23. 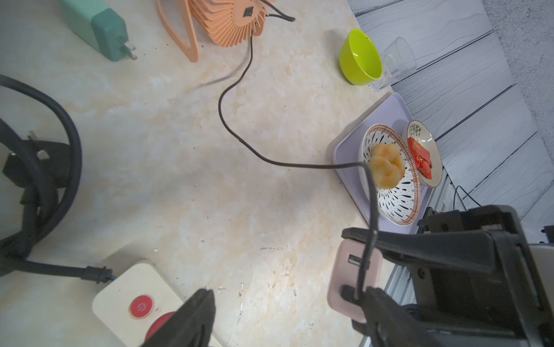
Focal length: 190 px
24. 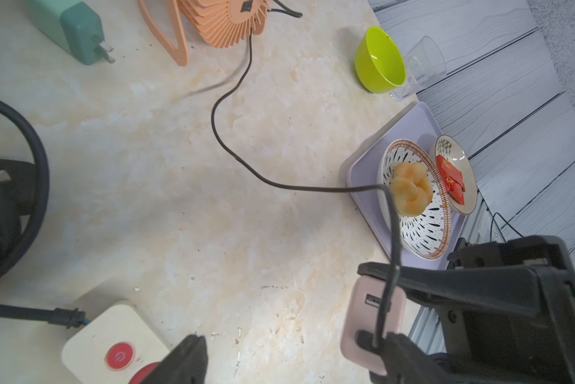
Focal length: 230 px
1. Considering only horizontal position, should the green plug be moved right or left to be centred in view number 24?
Right.
